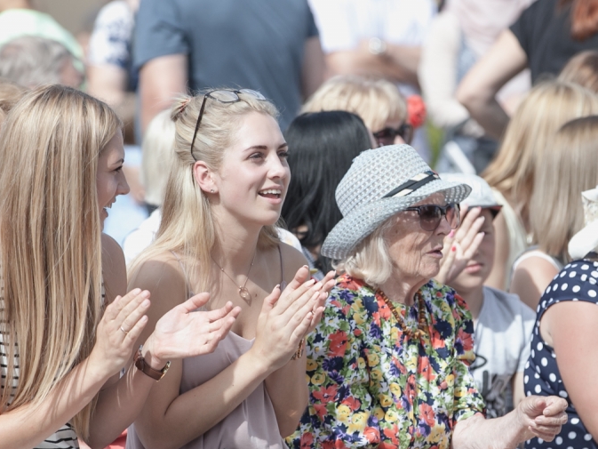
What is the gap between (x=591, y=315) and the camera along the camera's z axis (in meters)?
8.11

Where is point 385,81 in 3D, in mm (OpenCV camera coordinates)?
(280, -465, 10721)

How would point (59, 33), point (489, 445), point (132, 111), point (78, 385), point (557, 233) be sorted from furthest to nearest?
point (132, 111), point (59, 33), point (557, 233), point (489, 445), point (78, 385)

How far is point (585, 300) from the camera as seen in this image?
8.17 m

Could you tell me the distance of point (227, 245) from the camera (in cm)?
802

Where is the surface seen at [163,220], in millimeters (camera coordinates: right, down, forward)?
(-335, -11, 8141)

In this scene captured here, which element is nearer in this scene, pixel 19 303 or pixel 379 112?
pixel 19 303

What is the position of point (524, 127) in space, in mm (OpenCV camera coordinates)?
(732, -314, 10696)

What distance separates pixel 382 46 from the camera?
51.3 ft

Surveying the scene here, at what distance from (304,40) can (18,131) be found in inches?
217

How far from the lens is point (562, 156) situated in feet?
32.6

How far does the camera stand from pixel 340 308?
8301mm

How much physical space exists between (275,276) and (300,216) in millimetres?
1241

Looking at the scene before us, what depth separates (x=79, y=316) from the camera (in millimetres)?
7149

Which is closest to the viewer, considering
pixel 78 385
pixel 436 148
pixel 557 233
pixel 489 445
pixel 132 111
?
pixel 78 385

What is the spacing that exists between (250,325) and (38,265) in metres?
1.07

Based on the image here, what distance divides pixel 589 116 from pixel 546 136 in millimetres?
572

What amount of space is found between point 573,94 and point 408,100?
141 cm

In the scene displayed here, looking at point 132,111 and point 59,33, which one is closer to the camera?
point 59,33

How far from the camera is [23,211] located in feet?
23.3

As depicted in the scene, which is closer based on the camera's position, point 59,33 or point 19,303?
point 19,303

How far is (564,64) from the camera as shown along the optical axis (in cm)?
1229

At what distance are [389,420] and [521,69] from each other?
15.4 ft
